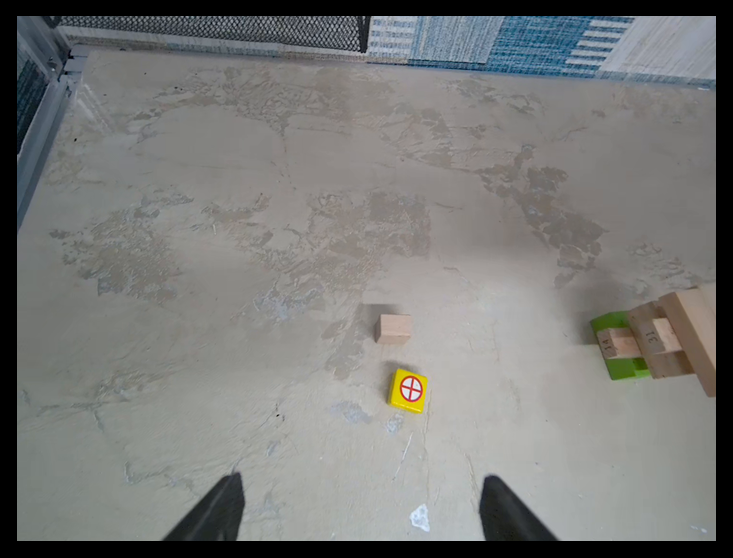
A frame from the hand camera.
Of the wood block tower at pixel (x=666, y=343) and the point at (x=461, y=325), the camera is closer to the wood block tower at pixel (x=666, y=343).
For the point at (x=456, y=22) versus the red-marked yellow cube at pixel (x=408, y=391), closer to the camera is the red-marked yellow cube at pixel (x=408, y=391).
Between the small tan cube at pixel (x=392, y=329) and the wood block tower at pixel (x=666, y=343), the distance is 21.7 cm.
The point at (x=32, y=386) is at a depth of 26.7 cm.
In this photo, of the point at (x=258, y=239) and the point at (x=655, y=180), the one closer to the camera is the point at (x=258, y=239).
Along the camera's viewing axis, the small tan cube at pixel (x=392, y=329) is 29.5 cm out.
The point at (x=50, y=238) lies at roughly 31.7 cm from the camera.
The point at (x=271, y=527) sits 25.1 cm from the camera.
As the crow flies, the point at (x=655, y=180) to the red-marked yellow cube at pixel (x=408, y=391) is 47.1 cm.
